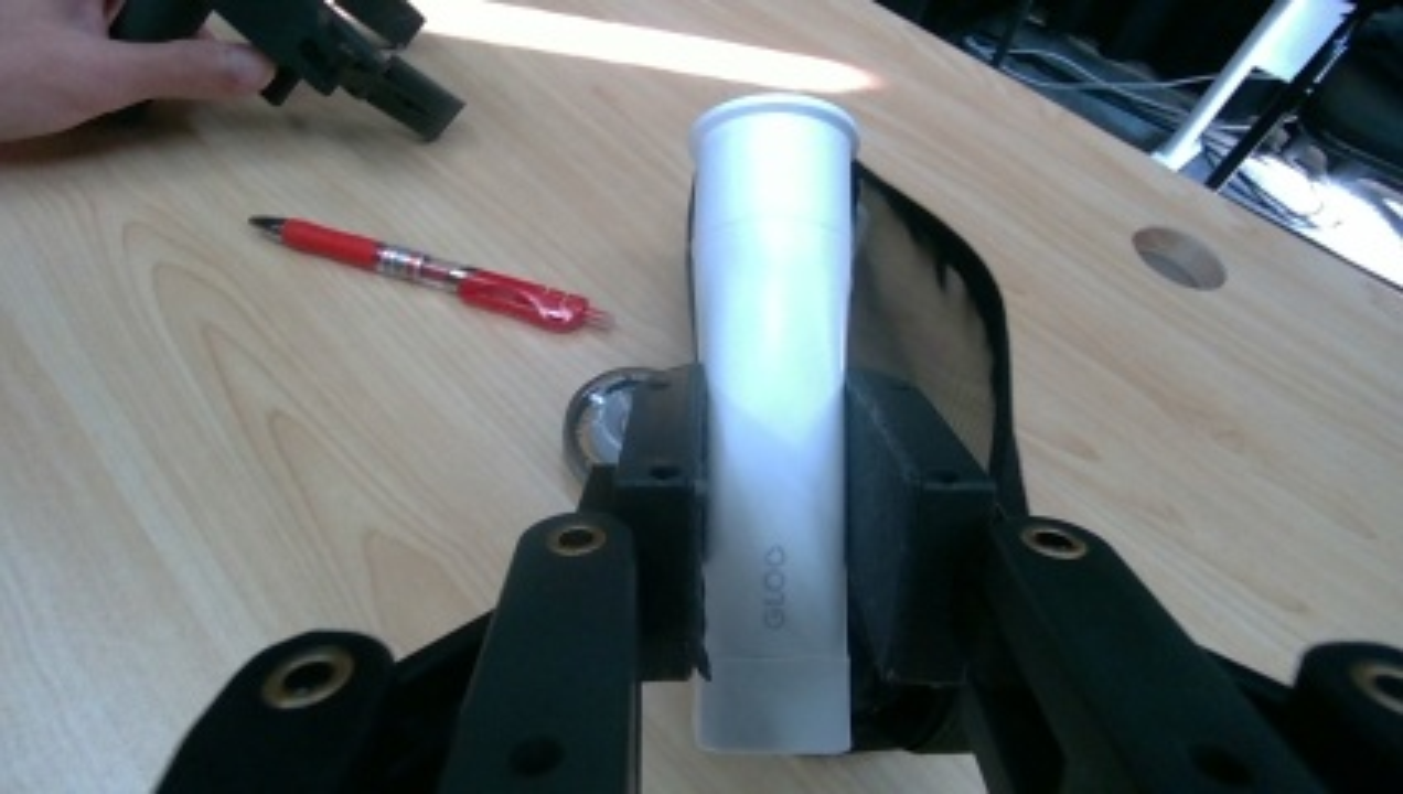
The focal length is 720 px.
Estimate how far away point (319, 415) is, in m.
0.243
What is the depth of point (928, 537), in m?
0.076
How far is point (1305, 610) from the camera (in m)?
0.256
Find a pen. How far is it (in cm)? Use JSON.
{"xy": [557, 309], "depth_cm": 27.8}
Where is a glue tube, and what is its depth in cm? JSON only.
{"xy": [775, 140], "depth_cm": 11.3}
